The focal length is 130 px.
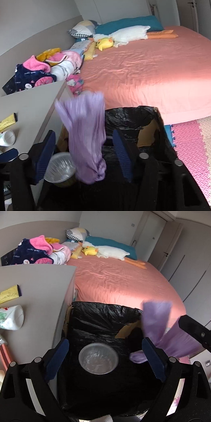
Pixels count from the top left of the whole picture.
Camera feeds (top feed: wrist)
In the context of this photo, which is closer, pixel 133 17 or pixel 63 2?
pixel 63 2

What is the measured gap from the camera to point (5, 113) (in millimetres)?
407

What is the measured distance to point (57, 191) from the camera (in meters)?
0.288

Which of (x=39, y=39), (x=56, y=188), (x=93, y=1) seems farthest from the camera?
(x=93, y=1)

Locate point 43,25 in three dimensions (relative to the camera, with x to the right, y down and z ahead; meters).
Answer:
(-0.622, -0.855, 1.008)

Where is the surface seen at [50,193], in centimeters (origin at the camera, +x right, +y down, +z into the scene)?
(-13.8, 24.9, 25.9)

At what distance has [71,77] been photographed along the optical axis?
85.4 cm

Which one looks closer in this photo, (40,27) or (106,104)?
(106,104)

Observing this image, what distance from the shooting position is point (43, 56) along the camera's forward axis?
758 millimetres

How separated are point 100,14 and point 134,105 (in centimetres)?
244.6

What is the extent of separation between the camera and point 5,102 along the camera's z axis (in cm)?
48.5

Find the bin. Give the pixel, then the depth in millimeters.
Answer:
(127, 114), 397 millimeters

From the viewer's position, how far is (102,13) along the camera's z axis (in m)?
2.225

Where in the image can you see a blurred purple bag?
(86, 139)

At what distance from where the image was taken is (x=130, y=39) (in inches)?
53.19

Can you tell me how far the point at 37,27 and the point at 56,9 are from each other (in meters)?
0.656

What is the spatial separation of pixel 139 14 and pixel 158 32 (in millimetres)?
1426

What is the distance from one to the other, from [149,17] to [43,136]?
2075 millimetres

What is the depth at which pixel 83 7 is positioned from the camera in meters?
2.108
